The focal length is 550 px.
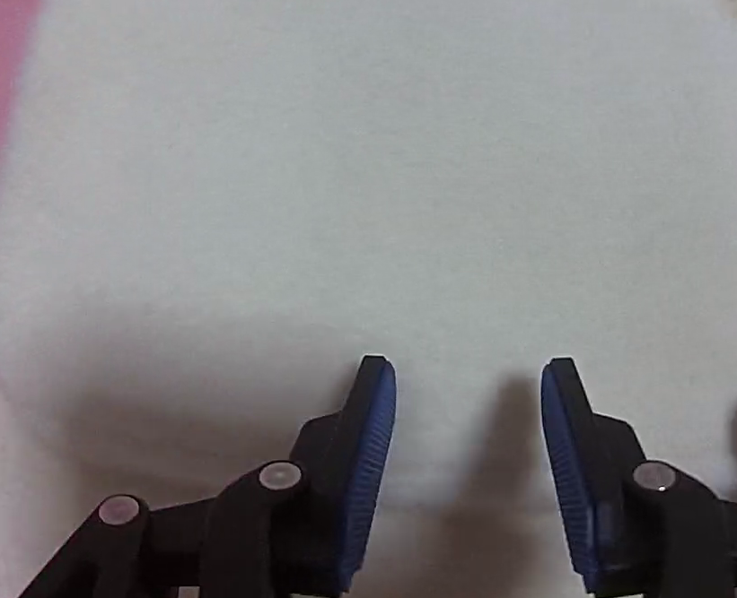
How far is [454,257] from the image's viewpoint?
17.2cm

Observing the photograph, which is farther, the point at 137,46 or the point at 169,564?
the point at 137,46

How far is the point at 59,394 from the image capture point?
0.16m

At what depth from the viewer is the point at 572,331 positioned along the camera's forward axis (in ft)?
0.56

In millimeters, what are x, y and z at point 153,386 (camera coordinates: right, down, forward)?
(-69, 29, 165)

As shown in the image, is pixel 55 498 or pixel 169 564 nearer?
pixel 169 564

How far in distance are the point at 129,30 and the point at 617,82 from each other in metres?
0.19

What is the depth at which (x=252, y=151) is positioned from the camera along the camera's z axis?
0.571ft

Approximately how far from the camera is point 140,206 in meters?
0.17

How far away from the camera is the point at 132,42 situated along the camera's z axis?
7.02 inches

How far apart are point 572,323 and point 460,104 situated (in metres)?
0.08

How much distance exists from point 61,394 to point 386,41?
0.17 m

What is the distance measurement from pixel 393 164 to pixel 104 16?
5.22 inches

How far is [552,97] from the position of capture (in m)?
0.18

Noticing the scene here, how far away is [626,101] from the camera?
7.05 inches

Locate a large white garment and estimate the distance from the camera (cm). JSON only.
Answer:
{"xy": [410, 122], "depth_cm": 17.7}

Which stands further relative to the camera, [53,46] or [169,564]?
[53,46]

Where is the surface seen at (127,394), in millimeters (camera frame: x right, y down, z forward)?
(-78, 32, 164)
